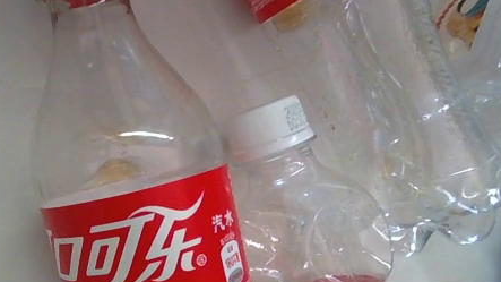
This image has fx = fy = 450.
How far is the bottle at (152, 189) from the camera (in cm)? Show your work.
Real span ≈ 5.7 cm
Edge pixels: (42, 215), (227, 173)
Apparent span = √((227 − 42)² + (215 − 173)²) = 190 px
Distance from the camera = focal length × real span / apparent span = 450 × 5.7 / 190 = 13.5 cm
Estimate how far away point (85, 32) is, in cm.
13.7
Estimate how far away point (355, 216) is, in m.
0.165
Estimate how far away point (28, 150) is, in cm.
16.7
